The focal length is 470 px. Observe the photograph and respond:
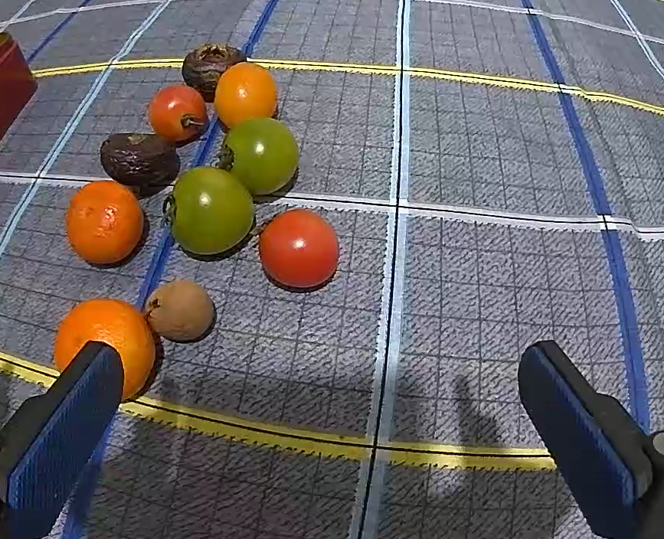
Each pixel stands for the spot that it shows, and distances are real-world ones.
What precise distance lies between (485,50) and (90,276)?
278 mm

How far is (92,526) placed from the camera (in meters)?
0.143

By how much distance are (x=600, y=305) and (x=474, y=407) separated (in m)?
0.075

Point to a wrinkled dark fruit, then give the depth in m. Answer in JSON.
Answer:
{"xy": [141, 159], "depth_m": 0.205}

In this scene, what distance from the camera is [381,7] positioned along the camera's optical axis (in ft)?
1.040

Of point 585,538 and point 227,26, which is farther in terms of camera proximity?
point 227,26

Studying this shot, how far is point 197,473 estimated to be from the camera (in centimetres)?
15.6

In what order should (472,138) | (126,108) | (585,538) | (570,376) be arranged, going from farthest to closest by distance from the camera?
(126,108) > (472,138) > (585,538) > (570,376)

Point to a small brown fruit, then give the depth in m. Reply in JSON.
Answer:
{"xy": [181, 308], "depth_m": 0.168}

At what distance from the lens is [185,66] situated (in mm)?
251

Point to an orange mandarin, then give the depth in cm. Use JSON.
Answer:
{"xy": [97, 322], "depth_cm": 15.4}

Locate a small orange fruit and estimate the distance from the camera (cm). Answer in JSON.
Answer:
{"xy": [246, 93], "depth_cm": 22.4}

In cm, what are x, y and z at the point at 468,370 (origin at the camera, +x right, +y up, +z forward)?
(5.2, -4.0, 17.4)

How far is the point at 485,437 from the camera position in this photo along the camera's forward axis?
0.524 ft

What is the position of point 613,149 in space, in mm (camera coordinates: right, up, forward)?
(164, 64, 231)

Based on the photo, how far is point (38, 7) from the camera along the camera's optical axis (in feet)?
1.239

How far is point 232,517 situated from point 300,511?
24 mm

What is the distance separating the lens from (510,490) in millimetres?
148

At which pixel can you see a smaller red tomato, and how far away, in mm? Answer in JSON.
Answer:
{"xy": [177, 112], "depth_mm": 225}

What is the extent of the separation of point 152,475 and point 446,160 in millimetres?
197

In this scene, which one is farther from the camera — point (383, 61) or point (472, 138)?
point (383, 61)

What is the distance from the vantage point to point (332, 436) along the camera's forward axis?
163 mm
